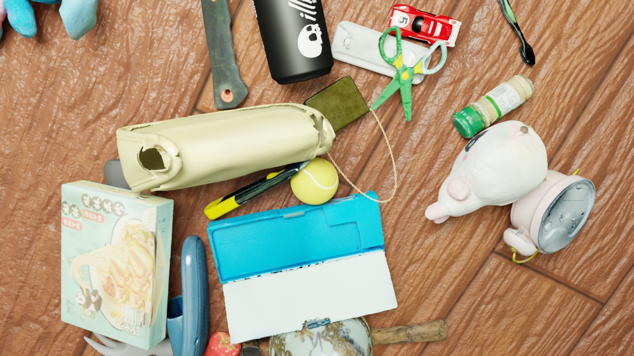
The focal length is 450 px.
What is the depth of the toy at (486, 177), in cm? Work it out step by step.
Edge pixels: (425, 215), (540, 138)
Physical size across the view ≈ 18.9 cm
Size in pixels = √((540 − 425)² + (215 − 138)²) = 138 px
Depth = focal length × physical size / size in pixels = 450 × 18.9 / 138 = 61.6 cm
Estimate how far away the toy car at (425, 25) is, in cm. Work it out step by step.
Edge pixels: (390, 17), (457, 35)
Physical size across the view ≈ 9.1 cm
Size in pixels = √((457 − 390)² + (35 − 17)²) = 69 px
Depth = focal length × physical size / size in pixels = 450 × 9.1 / 69 = 59.3 cm
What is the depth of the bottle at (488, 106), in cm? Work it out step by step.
Edge pixels: (457, 129), (531, 80)
Physical size across the view ≈ 12.3 cm
Size in pixels = √((531 − 457)² + (129 − 80)²) = 89 px
Depth = focal length × physical size / size in pixels = 450 × 12.3 / 89 = 62.2 cm
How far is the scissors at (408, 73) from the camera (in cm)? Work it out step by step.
Edge pixels: (398, 27), (372, 110)
Physical size across the view ≈ 11.4 cm
Size in pixels = √((398 − 372)² + (110 − 27)²) = 87 px
Depth = focal length × physical size / size in pixels = 450 × 11.4 / 87 = 59.0 cm
